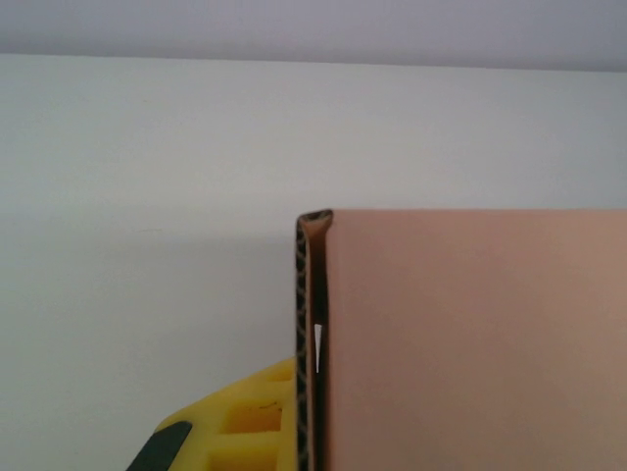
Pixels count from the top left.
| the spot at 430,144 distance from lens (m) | 0.43 |
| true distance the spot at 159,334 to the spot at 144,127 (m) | 0.22 |
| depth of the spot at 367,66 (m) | 0.53 |
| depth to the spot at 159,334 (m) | 0.24 |
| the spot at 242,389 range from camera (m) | 0.08 |
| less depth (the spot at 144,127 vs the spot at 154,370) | spot at 154,370 |
